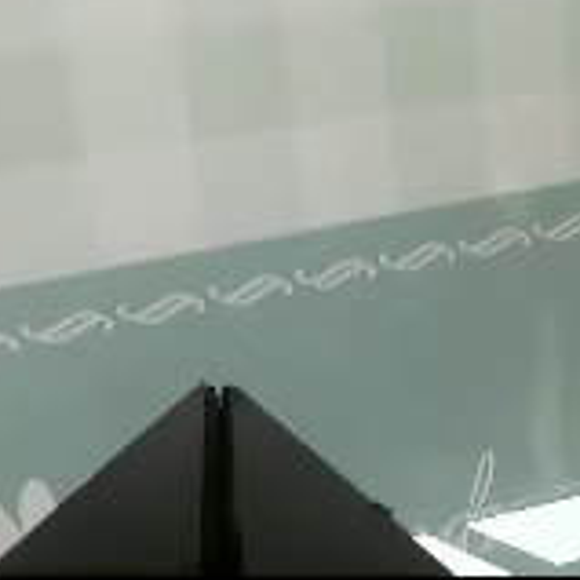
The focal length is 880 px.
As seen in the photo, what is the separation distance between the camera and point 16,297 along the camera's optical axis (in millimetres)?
306

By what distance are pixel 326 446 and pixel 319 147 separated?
0.391ft

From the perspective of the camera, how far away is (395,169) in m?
0.345

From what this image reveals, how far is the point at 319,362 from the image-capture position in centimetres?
34.8

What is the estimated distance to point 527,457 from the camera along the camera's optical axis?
387 millimetres

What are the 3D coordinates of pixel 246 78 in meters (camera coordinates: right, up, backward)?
(-0.016, 0.077, -0.319)

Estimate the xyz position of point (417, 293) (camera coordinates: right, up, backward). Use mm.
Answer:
(51, -1, -357)

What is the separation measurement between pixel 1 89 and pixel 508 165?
19.9 centimetres

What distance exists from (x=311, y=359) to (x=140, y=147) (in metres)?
0.106

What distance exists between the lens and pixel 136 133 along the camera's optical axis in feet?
1.015

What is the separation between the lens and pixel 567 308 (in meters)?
0.381

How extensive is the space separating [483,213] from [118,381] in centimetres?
16.0

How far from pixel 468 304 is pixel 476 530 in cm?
10.0

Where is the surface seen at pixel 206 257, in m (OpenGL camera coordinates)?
(-0.031, 0.012, -0.326)

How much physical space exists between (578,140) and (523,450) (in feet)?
0.438

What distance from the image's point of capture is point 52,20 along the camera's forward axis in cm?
29.4

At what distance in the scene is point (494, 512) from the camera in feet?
1.267

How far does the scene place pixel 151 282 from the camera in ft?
1.052
